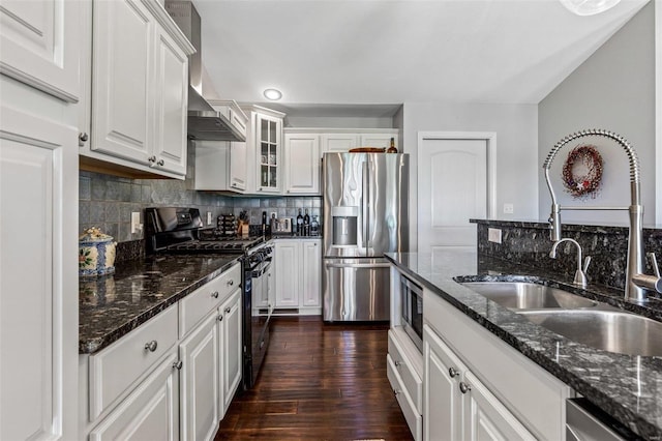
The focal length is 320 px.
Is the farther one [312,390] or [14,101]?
[312,390]

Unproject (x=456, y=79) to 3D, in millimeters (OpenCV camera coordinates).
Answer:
(1333, -1498, 3352)

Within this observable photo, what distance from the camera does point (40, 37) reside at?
0.56 metres

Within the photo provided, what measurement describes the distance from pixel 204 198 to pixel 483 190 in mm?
3157

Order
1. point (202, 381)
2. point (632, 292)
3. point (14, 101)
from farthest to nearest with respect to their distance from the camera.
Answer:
1. point (202, 381)
2. point (632, 292)
3. point (14, 101)

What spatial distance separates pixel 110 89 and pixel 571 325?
5.78 ft

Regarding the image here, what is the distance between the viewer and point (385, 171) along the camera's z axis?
3412 millimetres

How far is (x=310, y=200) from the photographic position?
13.5 feet

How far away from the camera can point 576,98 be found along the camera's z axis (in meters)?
3.30

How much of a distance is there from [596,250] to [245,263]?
1.77 m

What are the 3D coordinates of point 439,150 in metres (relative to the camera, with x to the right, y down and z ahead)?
(1.29, -0.83, 3.77)

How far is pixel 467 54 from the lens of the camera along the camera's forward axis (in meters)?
3.06

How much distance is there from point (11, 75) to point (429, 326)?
55.4 inches

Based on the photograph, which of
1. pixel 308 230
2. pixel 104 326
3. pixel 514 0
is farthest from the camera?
pixel 308 230

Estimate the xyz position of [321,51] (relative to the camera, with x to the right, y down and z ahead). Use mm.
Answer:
(-92, -1588, 2967)

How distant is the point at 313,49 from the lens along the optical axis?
9.65 feet

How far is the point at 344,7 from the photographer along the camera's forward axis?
2.54 metres

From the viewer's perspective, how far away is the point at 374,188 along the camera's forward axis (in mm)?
3406

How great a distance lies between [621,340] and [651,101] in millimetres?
2795

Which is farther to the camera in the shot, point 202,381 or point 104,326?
point 202,381

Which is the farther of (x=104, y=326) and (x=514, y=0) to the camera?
(x=514, y=0)

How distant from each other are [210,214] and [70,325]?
8.89 feet

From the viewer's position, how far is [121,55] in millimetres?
1176
